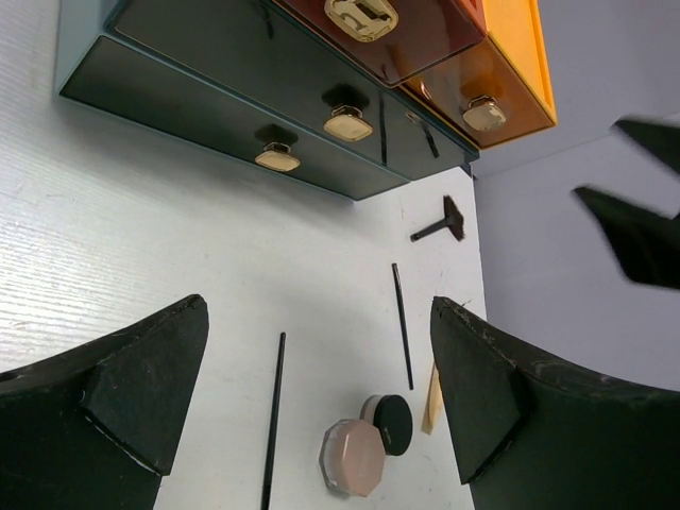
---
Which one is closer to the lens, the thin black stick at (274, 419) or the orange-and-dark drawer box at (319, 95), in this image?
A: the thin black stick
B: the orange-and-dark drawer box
B: the orange-and-dark drawer box
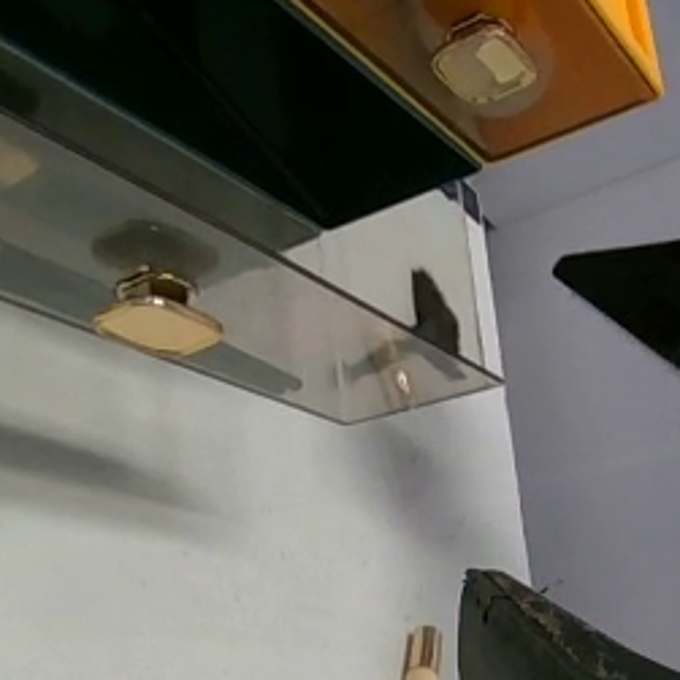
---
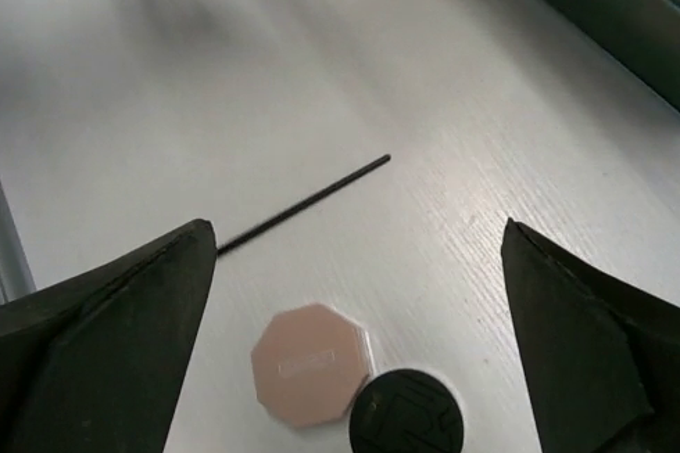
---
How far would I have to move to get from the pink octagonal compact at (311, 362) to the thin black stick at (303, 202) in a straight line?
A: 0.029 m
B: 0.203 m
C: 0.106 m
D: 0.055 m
C: 0.106 m
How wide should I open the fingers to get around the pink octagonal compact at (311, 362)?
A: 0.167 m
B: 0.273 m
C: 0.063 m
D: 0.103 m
C: 0.063 m
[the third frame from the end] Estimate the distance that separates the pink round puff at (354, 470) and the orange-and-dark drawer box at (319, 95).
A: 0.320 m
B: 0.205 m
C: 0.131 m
A: 0.320 m
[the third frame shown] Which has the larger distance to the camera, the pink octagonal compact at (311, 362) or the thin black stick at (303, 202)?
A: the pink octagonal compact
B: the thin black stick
B: the thin black stick
